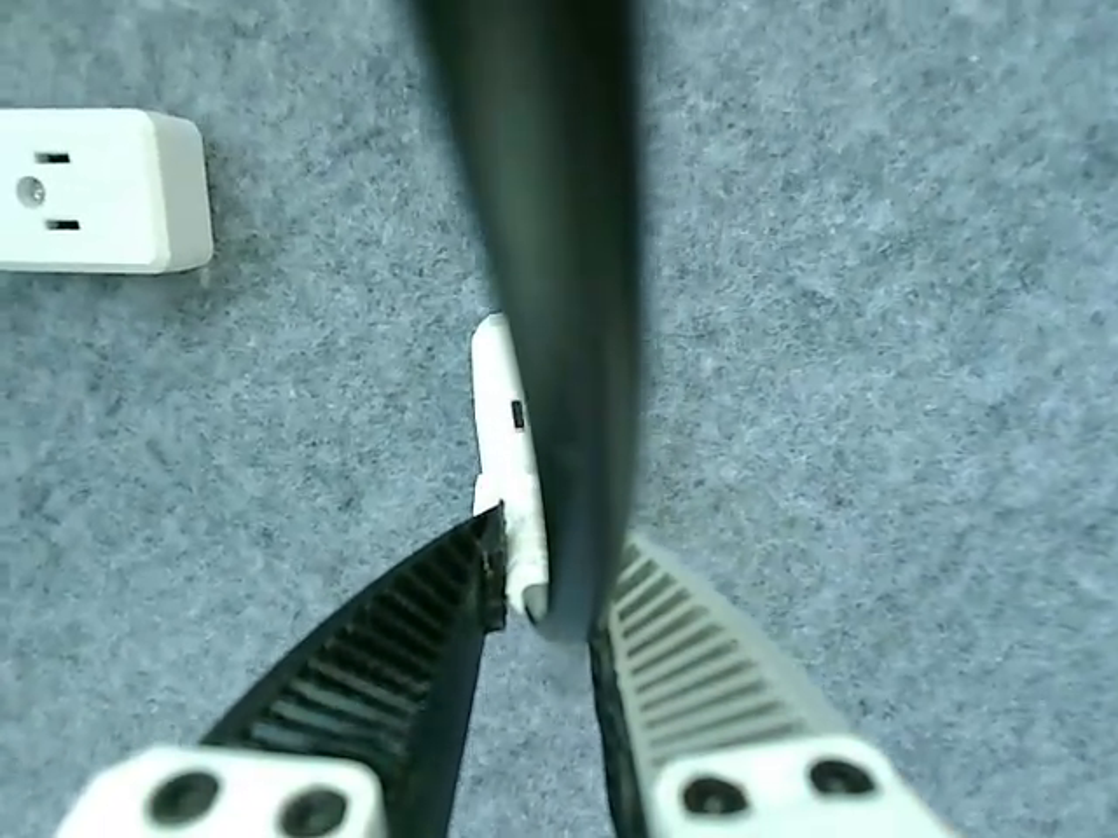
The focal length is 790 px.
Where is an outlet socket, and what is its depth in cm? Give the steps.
Pixel: (96, 194)
Opposite edges: (106, 109), (106, 273)
Apparent size = 273 - 109 = 164 px
Physical size: about 2.9 cm
Depth = focal length * physical size / apparent size = 790 * 2.9 / 164 = 14.0 cm
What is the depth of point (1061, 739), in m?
0.196
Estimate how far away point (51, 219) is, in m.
0.144
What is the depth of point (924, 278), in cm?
16.1
